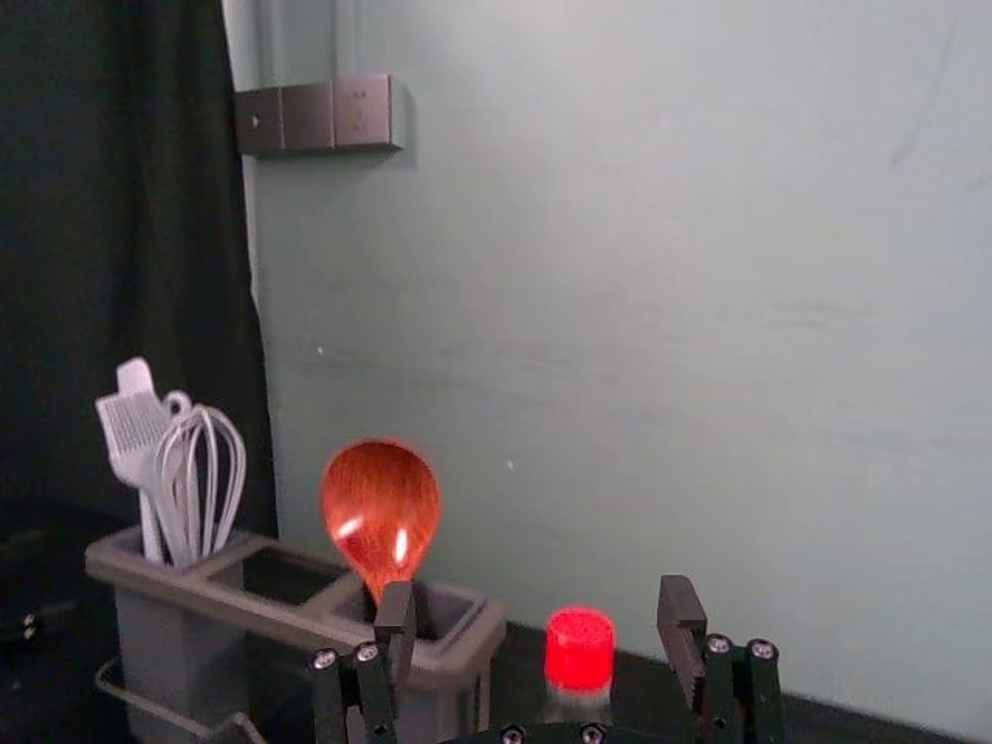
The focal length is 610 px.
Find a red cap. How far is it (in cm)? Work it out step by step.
Location: (580, 631)
Opposite edges: (580, 606), (580, 690)
Span in the image = 690 − 606 = 84 px
Physical span ≈ 3.4 cm
Distance = focal length × physical span ÷ span in the image = 610 × 3.4 ÷ 84 = 24.7 cm
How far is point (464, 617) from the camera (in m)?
0.282
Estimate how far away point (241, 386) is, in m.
0.968
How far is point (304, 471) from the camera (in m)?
1.016
